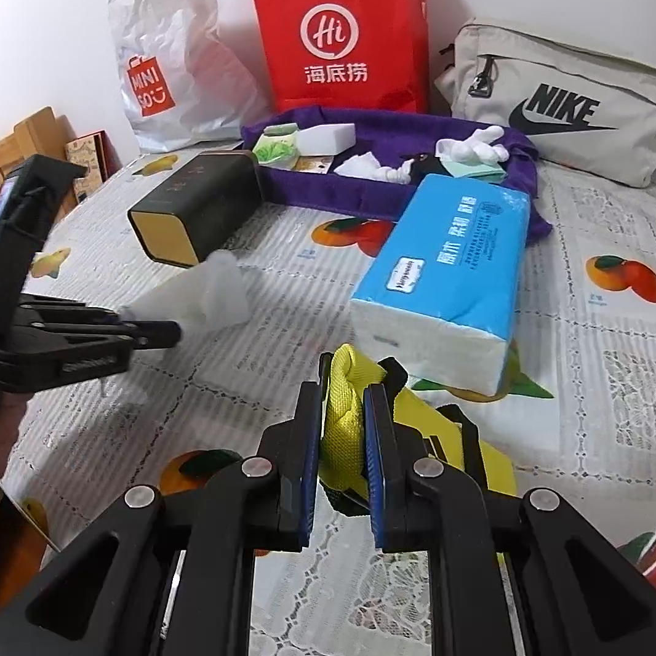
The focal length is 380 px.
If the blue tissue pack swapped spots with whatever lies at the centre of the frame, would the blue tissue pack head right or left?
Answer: left
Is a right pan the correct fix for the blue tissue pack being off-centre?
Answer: yes
